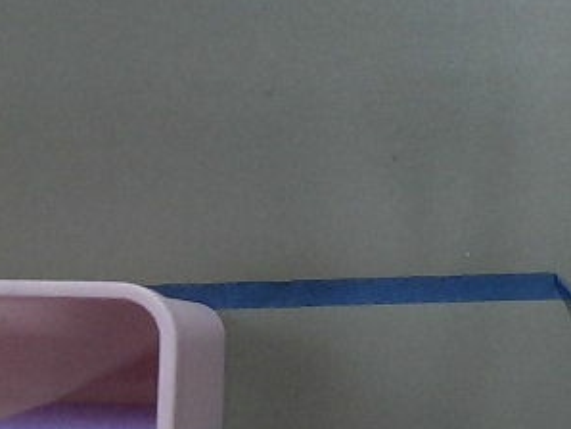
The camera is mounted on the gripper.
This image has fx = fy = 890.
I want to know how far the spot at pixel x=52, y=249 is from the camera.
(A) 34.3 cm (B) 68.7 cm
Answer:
A
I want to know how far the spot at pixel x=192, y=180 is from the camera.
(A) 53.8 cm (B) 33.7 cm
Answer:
B
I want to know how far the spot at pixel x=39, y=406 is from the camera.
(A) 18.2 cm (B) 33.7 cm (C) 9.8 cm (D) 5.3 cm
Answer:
B
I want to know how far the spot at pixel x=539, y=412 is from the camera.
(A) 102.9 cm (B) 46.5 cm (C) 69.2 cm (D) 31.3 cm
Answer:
D
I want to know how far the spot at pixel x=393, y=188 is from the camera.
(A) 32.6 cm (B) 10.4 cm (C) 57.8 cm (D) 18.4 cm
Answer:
A
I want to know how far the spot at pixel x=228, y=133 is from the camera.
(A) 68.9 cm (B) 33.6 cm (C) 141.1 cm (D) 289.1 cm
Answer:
B
